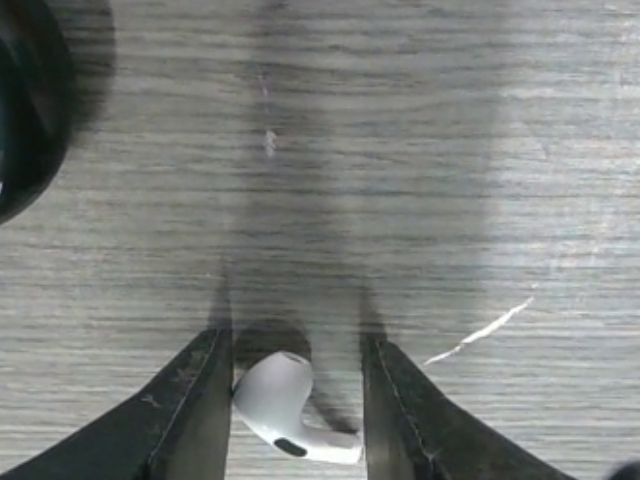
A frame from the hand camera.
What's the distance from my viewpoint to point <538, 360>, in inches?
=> 6.0
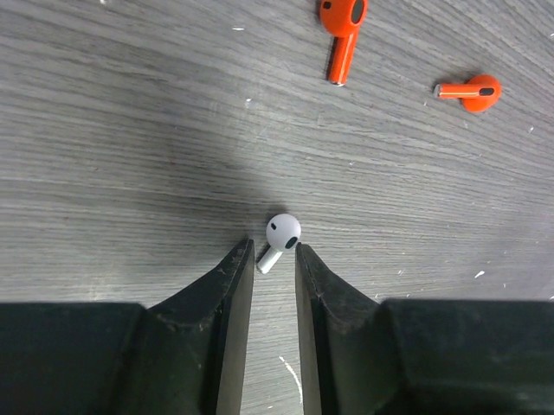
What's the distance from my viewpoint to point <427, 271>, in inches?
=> 9.3
